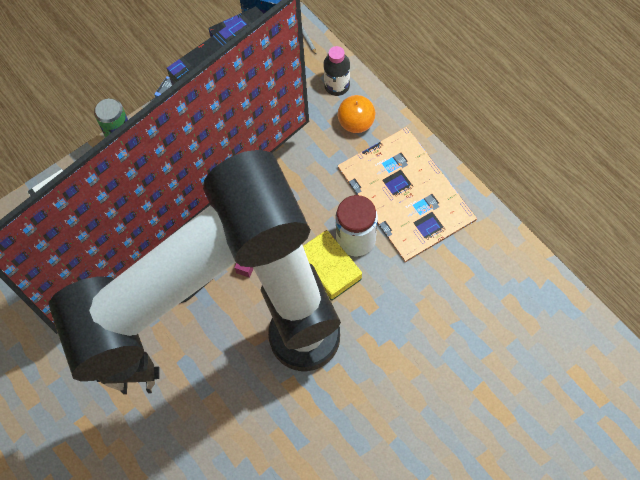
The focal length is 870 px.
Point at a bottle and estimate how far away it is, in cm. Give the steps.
Pixel: (336, 72)
Opposite edges: (324, 71), (349, 71)
Span in the image = 349 - 324 = 25 px
Physical span ≈ 4.8 cm
Depth = focal length * physical span / span in the image = 870 * 4.8 / 25 = 167.0 cm
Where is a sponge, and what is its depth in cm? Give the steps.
Pixel: (332, 264)
Opposite edges: (314, 239), (348, 288)
Span in the image = sqrt((348 - 314)^2 + (288 - 239)^2) = 60 px
Physical span ≈ 11.2 cm
Depth = focal length * physical span / span in the image = 870 * 11.2 / 60 = 162.4 cm
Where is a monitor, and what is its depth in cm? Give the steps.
Pixel: (158, 164)
Opposite edges: (13, 289), (303, 46)
Span in the image = sqrt((303 - 13)^2 + (289 - 46)^2) = 378 px
Physical span ≈ 59.2 cm
Depth = focal length * physical span / span in the image = 870 * 59.2 / 378 = 136.3 cm
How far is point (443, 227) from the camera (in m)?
1.609
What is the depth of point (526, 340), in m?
1.527
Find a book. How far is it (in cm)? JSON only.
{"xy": [407, 194], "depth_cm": 163.9}
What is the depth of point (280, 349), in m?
1.497
